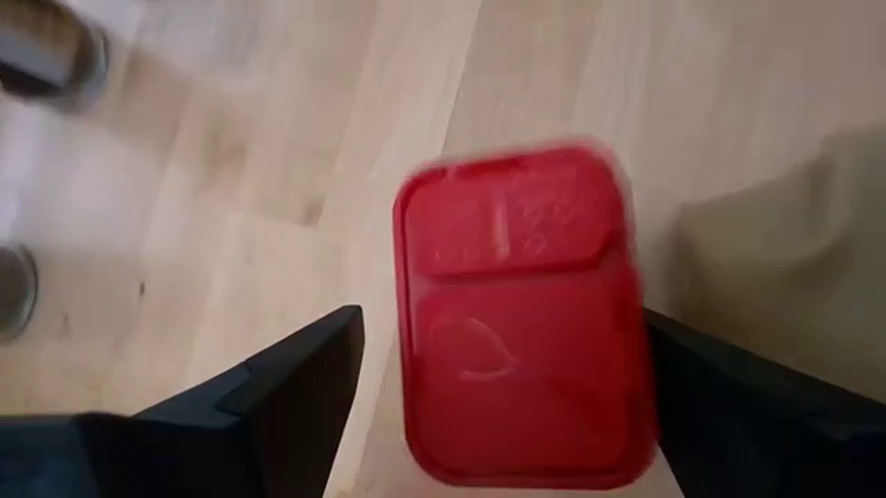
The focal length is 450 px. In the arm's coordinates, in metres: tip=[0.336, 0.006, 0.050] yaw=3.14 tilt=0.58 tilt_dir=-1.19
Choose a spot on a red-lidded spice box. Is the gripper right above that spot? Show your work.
Red-lidded spice box: pixel (519, 318)
Spot straight below the gripper: (488, 331)
Gap right in the picture ≈ 0.010 m
Gap up in the picture ≈ 0.002 m
Picture right, in the arm's axes = (cos(yaw), sin(yaw)) = (cos(3.14), sin(3.14)) = (-1.000, 0.002)
Picture up, in the arm's axes = (-sin(yaw), cos(yaw)) = (-0.002, -1.000)
Move = gap right × picture right + gap up × picture up = 0.010 × (-1.000, 0.002) + 0.002 × (-0.002, -1.000) = (-0.010, -0.002) m
Goal = tip + move = (0.336, 0.006) + (-0.010, -0.002) = (0.326, 0.004) m
Length of the move = √((-0.010)² + (-0.002)²) = 0.010 m
Lined up (within 0.02 m)? 0.010 < 0.02, so yes
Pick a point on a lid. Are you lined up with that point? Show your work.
Lid: pixel (608, 277)
Spot straight below the gripper: (488, 331)
Gap right in the picture ≈ 0.026 m
Gap up in the picture ≈ 0.009 m
Picture right, in the arm's axes = (cos(yaw), sin(yaw)) = (cos(3.14), sin(3.14)) = (-1.000, 0.002)
Picture up, in the arm's axes = (-sin(yaw), cos(yaw)) = (-0.002, -1.000)
Move = gap right × picture right + gap up × picture up = 0.026 × (-1.000, 0.002) + 0.009 × (-0.002, -1.000) = (-0.026, -0.009) m
Goal = tip + move = (0.336, 0.006) + (-0.026, -0.009) = (0.310, -0.003) m
Length of the move = √((-0.026)² + (-0.009)²) = 0.028 m
Lined up (within 0.02 m)? 0.028 ≥ 0.02, so no
